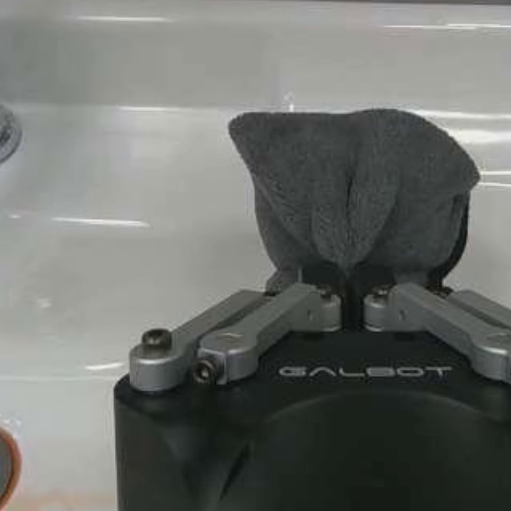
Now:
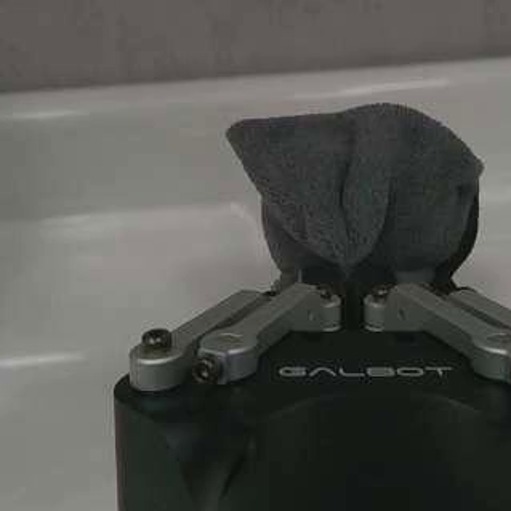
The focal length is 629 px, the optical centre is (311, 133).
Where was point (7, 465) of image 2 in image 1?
[49, 295]
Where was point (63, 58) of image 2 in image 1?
out of view
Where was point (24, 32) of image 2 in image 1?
out of view
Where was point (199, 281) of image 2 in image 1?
[215, 173]
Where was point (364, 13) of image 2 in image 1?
out of view
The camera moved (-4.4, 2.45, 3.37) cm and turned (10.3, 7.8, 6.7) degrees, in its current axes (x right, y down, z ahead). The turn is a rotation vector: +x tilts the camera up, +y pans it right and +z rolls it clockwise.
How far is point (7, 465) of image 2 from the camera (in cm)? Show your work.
In image 1: (49, 295)
Lens distortion: small
Without the rotation = (49, 295) rotated by (-10.3, -7.8, -6.7) degrees = (-51, 480)
Disparity in x = -51 − 7 = -58 px
Pixels from centre = -51 − 311 = -362 px
Depth = (focal length × move right − pixels from centre × move ahead) ÷ disparity = (629 × (-4.4) − (-362) × 3.37) ÷ (-58) = (-2767.6 − (-1219.94)) ÷ (-58) = -1547.66 ÷ (-58) = 26.7 cm
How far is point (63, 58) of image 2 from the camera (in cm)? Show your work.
In image 1: out of view, so can't triangulate
Depth by eye ≈ 31.9 cm
